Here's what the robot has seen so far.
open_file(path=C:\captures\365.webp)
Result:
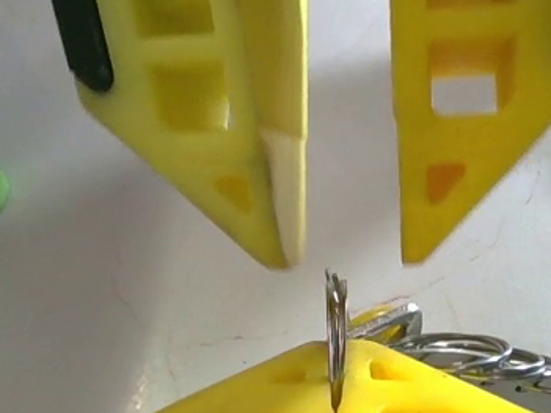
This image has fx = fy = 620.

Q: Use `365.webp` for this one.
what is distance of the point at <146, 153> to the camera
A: Around 8.7 centimeters
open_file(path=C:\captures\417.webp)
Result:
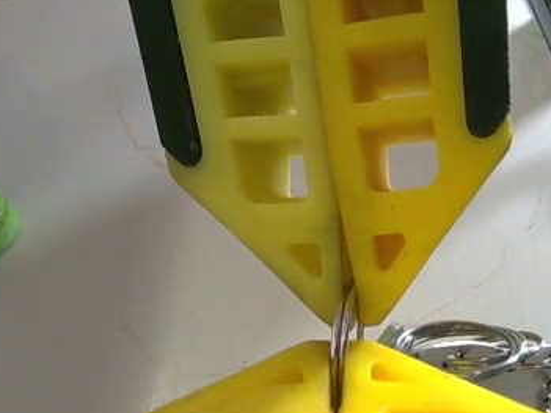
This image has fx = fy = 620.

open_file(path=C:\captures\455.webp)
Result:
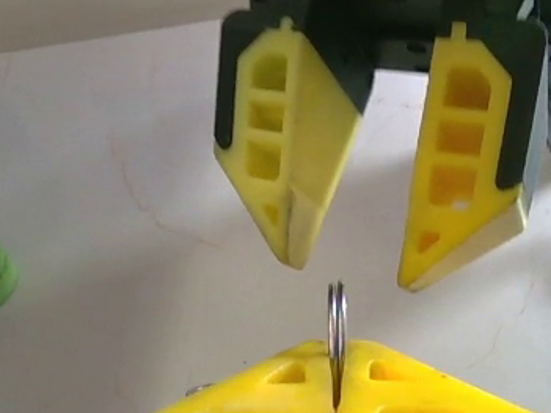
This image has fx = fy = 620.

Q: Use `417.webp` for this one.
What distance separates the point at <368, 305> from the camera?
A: Around 9.4 centimeters
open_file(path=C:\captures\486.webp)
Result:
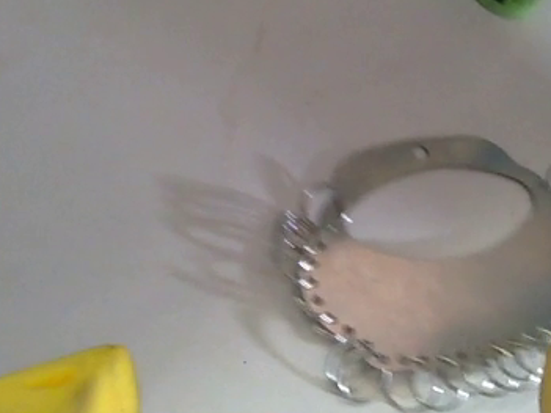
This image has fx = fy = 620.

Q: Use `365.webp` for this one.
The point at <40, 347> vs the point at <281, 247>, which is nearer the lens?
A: The point at <281, 247>
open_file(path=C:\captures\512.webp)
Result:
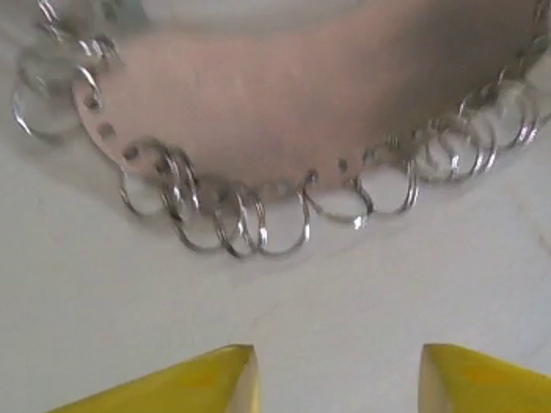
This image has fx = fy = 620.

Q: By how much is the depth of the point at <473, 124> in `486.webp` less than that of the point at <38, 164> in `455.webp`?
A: 16.9 centimeters
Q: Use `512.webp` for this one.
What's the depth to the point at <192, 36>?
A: Around 18.9 centimeters
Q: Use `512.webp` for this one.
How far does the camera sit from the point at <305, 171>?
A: Around 19.6 centimeters
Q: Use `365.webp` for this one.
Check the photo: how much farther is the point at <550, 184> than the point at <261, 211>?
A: Around 21.9 centimeters
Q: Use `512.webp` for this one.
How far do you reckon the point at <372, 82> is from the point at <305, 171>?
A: Around 3.8 centimeters
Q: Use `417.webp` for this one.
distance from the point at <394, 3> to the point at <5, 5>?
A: Around 65.8 centimeters
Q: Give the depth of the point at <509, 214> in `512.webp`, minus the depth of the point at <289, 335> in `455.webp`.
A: -13.6 centimeters
